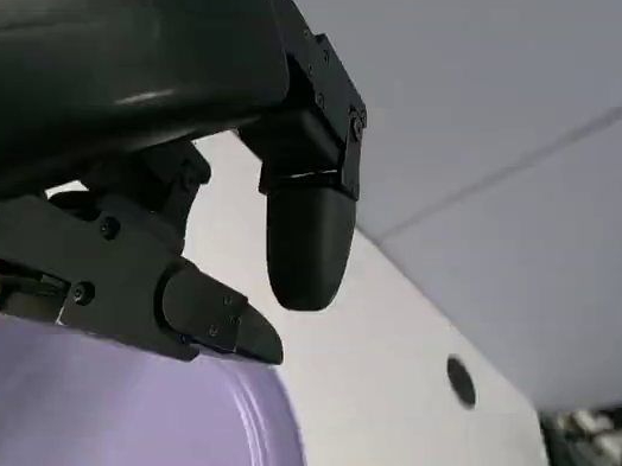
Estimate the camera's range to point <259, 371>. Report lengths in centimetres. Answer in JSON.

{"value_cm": 28.4}

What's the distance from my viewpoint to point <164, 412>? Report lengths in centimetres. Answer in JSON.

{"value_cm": 24.6}

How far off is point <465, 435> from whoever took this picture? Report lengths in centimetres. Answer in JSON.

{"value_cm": 46.6}

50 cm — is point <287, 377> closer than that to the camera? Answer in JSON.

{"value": true}

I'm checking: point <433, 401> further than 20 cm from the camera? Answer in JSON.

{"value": true}

